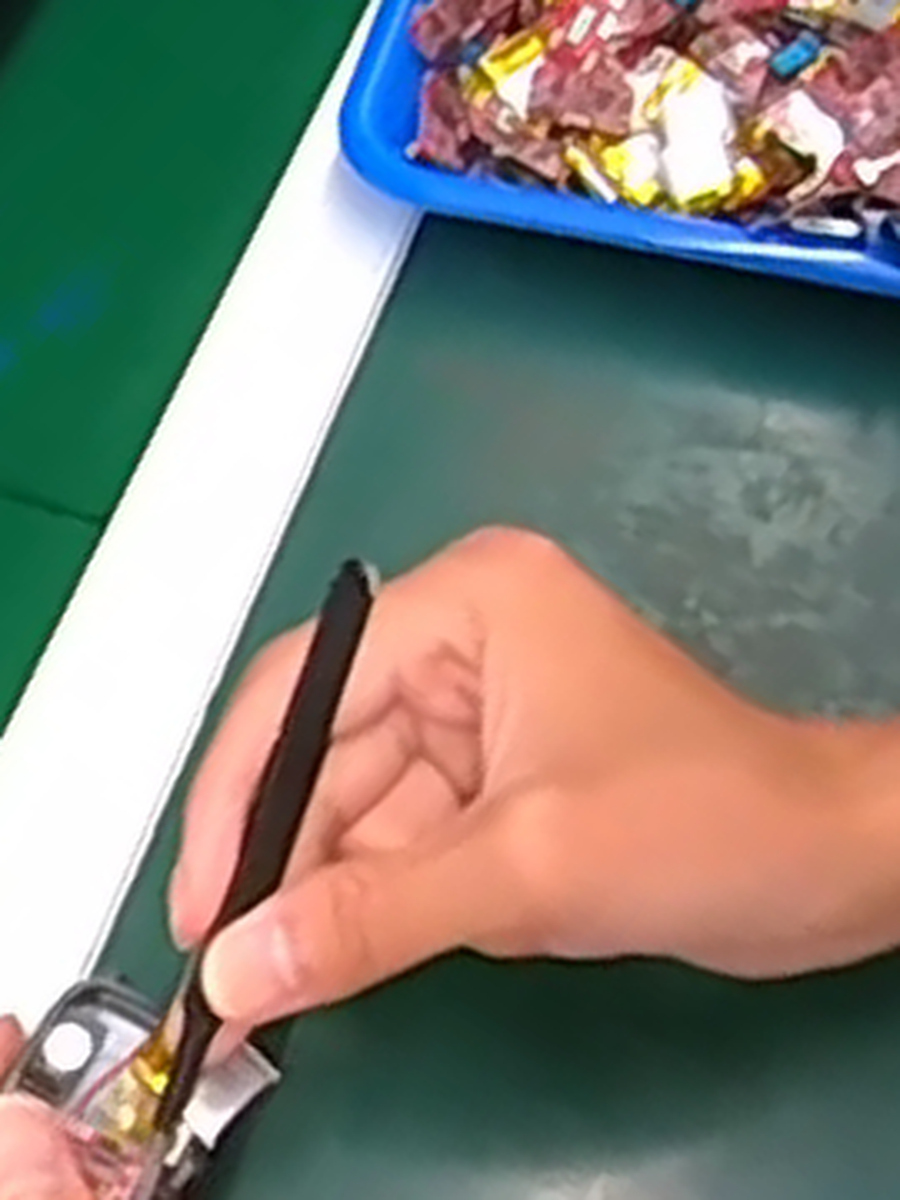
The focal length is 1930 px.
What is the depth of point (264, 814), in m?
0.34
